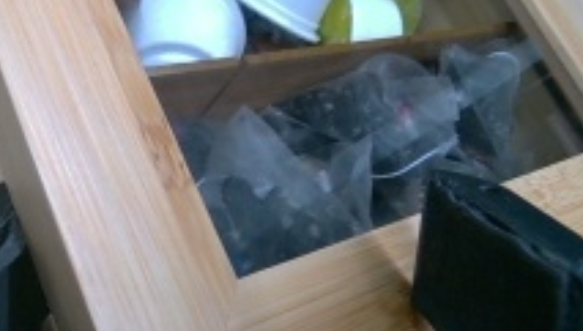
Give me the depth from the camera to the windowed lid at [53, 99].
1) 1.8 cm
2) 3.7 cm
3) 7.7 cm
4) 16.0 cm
3
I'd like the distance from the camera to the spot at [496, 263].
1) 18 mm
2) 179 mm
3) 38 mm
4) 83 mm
4
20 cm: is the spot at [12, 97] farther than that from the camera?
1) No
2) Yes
1
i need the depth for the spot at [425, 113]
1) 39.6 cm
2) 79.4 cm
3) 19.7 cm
3
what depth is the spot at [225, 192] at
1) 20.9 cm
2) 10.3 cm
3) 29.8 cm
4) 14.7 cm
4
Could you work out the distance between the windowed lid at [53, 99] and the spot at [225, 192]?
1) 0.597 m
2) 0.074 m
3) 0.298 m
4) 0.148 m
2
